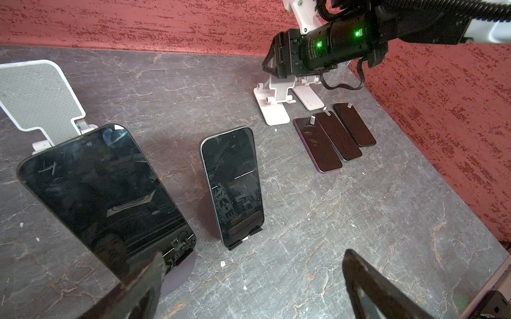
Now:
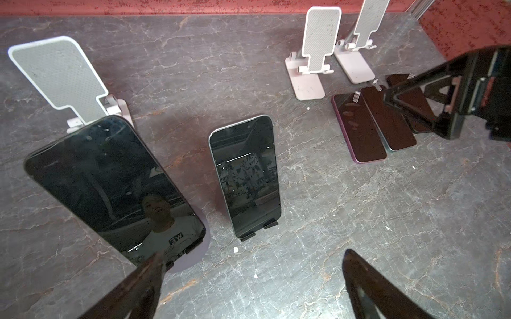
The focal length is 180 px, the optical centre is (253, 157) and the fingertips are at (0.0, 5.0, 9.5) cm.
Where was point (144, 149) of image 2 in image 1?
[142, 157]
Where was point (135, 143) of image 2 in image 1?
[133, 150]
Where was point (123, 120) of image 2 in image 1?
[123, 128]
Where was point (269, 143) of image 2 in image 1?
[252, 151]
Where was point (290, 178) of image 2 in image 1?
[267, 190]
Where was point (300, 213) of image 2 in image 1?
[280, 220]
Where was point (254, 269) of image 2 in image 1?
[242, 280]
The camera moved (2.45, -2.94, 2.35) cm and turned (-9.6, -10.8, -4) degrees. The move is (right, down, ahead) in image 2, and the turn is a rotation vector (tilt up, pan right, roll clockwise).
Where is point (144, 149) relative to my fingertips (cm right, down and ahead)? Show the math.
Same point in image 1: (142, 157)
Lens distortion: small
Without the rotation = (142, 157) rotated by (9.6, 10.8, 4) degrees = (184, 122)
Parallax in x = 184 - 144 = 40 px
Pixels from centre = 184 - 253 = -69 px
Depth = (focal length * move right - pixels from centre * move ahead) / parallax = (180 * 2.45 - (-69) * 2.35) / 40 = (441 - (-162.15)) / 40 = 603.15 / 40 = 15.1 cm
Right of the camera = (x - centre x) * depth / focal length = (144 - 253) * 15.1 / 180 = -9.1 cm
Down from the camera = (y - centre y) * depth / focal length = (149 - 157) * 15.1 / 180 = -0.7 cm
Offset = (right, down, depth) - fingertips = (-9.1, -0.7, 15.1) - (0.0, 5.0, 9.5) = (-9.1, -5.7, 5.6) cm
Between the fingers? no
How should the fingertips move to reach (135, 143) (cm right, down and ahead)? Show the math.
Same point in image 1: (133, 150)
Lens distortion: small
Without the rotation = (133, 150) rotated by (9.6, 10.8, 4) degrees = (177, 115)
Parallax in x = 177 - 135 = 42 px
Pixels from centre = 177 - 253 = -76 px
Depth = (focal length * move right - pixels from centre * move ahead) / parallax = (180 * 2.45 - (-76) * 2.35) / 42 = (441 - (-178.6)) / 42 = 619.6 / 42 = 14.8 cm
Right of the camera = (x - centre x) * depth / focal length = (135 - 253) * 14.8 / 180 = -9.7 cm
Down from the camera = (y - centre y) * depth / focal length = (143 - 157) * 14.8 / 180 = -1.2 cm
Offset = (right, down, depth) - fingertips = (-9.7, -1.2, 14.8) - (0.0, 5.0, 9.5) = (-9.7, -6.2, 5.3) cm
Between the fingers? no
